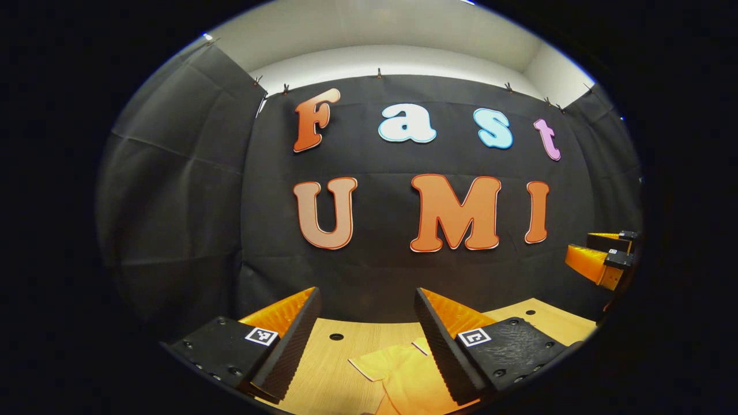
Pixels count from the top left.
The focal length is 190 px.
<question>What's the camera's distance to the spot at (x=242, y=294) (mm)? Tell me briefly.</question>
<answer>From the viewpoint of this photo, the spot at (x=242, y=294) is 645 mm away.</answer>
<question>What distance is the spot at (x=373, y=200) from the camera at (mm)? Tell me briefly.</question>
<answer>Along the camera's viewing axis, the spot at (x=373, y=200) is 698 mm out.</answer>
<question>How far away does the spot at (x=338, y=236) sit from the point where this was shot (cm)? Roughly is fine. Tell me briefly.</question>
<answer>From the lens, the spot at (x=338, y=236) is about 71 cm away.</answer>
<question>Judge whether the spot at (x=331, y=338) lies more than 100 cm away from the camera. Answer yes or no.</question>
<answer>no</answer>
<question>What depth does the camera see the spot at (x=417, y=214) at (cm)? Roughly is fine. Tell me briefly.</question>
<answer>The estimated depth of the spot at (x=417, y=214) from the camera is 68 cm.</answer>
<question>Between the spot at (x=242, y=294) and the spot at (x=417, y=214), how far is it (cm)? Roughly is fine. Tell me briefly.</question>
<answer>The spot at (x=417, y=214) and the spot at (x=242, y=294) sit about 90 cm from each other.</answer>
